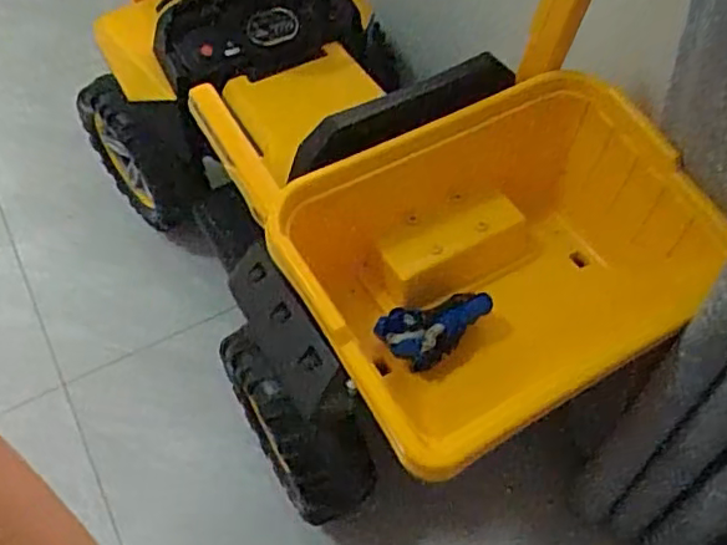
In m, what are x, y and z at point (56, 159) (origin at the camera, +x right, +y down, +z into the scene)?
(-0.620, -0.227, 1.424)

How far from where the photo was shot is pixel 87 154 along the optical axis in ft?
4.391

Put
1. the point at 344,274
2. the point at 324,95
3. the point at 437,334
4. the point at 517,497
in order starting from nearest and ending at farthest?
1. the point at 437,334
2. the point at 344,274
3. the point at 517,497
4. the point at 324,95

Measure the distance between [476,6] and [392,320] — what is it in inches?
26.41

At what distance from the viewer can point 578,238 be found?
84.6 cm

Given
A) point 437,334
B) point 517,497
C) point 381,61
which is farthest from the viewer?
point 381,61

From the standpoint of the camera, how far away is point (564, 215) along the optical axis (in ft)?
2.791

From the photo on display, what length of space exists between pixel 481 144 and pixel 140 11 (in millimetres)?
682

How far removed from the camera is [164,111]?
1.085m

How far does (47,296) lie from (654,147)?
104.5 centimetres

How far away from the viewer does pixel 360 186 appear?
739 millimetres

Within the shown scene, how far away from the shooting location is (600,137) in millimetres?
796

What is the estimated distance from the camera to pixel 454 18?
1.194 m

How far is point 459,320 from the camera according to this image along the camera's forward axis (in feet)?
2.465

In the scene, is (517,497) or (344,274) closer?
(344,274)

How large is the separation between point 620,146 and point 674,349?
243 millimetres

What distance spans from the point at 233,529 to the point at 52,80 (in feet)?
3.430

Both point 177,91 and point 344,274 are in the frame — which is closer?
point 344,274

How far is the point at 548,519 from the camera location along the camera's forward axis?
93.5cm

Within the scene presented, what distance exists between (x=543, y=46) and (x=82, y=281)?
92.8 cm

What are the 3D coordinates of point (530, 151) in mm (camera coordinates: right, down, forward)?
(195, -141, 822)

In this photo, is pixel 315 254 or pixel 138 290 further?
pixel 138 290

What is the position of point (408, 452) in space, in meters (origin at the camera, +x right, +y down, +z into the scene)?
(0.038, 0.150, 0.589)
